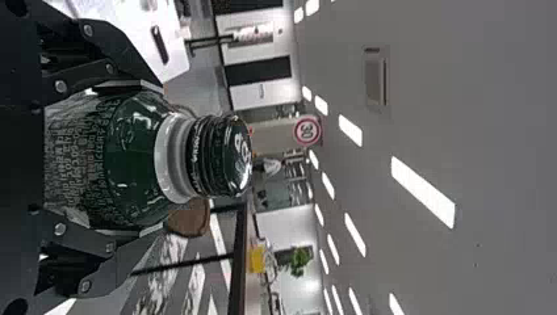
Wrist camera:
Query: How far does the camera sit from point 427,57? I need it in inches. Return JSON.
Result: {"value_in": 105.4}
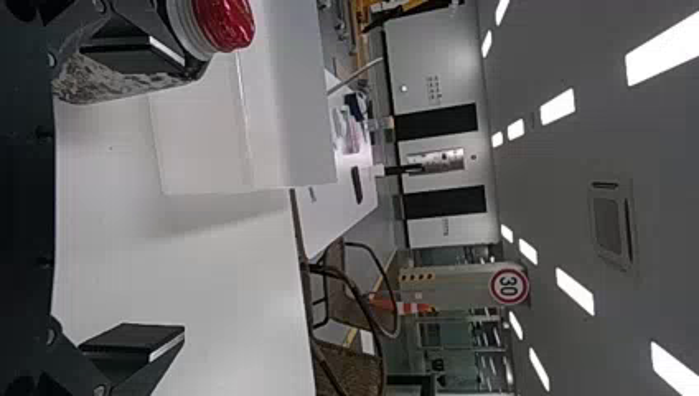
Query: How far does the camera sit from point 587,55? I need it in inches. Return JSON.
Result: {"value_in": 143.2}
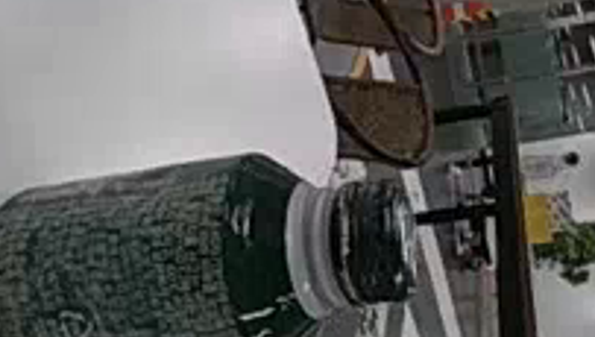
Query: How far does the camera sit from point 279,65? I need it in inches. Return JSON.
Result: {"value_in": 18.9}
